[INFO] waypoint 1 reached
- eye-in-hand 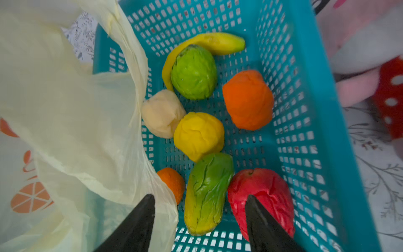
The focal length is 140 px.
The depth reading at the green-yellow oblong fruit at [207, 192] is 15.0 cm.
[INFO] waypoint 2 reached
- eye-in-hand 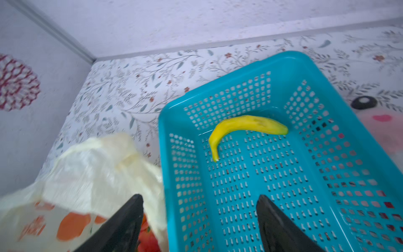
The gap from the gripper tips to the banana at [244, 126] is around 21.1 cm.
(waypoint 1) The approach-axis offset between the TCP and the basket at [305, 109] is 4.5 cm.
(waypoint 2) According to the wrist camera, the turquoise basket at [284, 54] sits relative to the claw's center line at 7.7 cm up.
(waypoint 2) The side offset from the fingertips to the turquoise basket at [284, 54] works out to 13.6 cm to the right.
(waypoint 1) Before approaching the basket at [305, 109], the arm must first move 8.8 cm to the right and 4.5 cm up.
